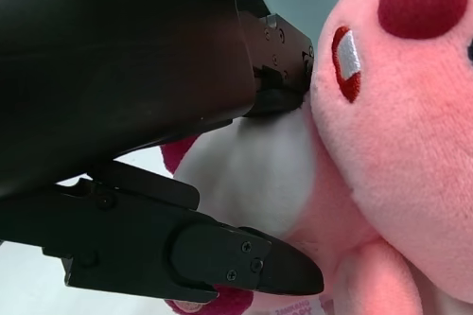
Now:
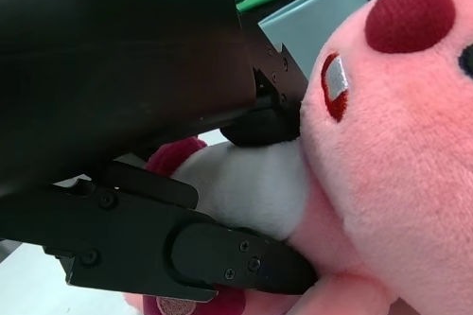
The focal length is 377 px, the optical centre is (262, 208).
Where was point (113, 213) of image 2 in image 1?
on the gripper
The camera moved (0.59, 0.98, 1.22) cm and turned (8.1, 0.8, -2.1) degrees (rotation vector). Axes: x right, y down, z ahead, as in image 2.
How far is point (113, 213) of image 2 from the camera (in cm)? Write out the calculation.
In image 1: it moves with the camera, so can't triangulate
Depth ≈ 8.5 cm
